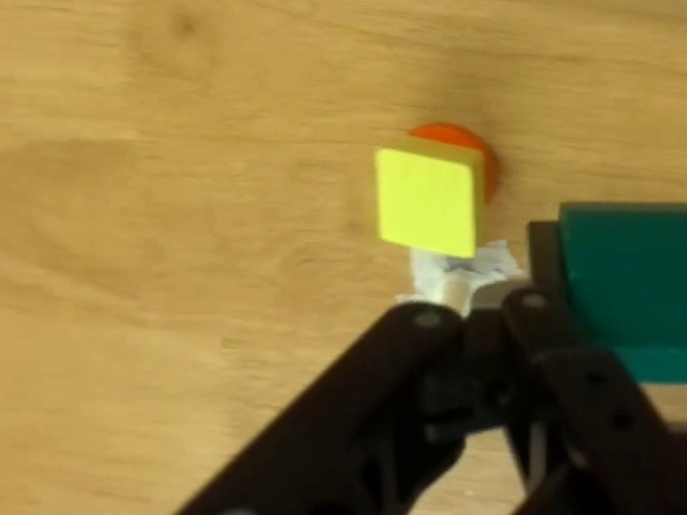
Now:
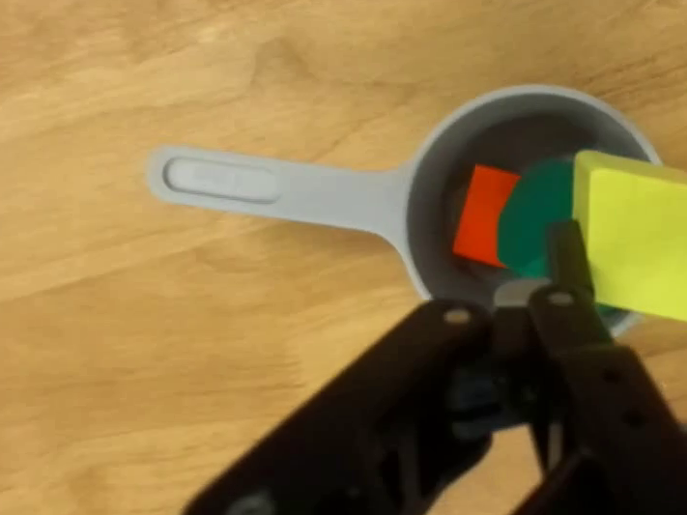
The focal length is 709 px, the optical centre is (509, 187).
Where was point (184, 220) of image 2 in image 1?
out of view
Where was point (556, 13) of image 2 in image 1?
out of view
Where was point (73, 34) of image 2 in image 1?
out of view
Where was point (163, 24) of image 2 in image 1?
out of view
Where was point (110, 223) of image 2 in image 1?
out of view
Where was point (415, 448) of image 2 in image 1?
on the gripper
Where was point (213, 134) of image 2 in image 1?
out of view
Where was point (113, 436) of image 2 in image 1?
out of view
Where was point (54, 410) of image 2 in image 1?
out of view
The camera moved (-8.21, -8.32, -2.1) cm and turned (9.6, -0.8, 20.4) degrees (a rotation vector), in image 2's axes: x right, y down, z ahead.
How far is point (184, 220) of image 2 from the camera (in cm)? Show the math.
Match in image 1: out of view, so can't triangulate
Depth ≈ 28.8 cm
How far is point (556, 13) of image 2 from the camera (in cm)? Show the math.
Match in image 1: out of view, so can't triangulate
Depth ≈ 27.6 cm
